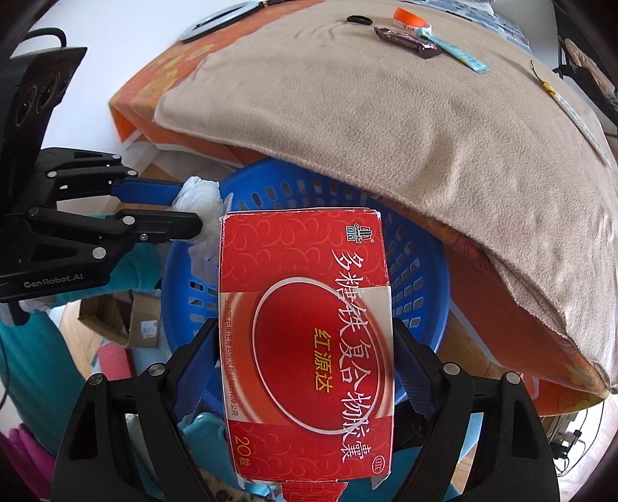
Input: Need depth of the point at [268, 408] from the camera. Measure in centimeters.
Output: Close to 8.3 cm.
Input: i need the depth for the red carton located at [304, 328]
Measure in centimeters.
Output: About 9.3 cm.
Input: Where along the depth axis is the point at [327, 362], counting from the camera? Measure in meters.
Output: Roughly 0.089 m from the viewpoint.
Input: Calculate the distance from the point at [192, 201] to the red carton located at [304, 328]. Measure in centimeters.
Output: 10.5 cm or so.
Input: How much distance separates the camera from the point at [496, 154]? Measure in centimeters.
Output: Roughly 11.7 cm from the viewpoint.
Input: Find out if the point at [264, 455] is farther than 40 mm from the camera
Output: yes
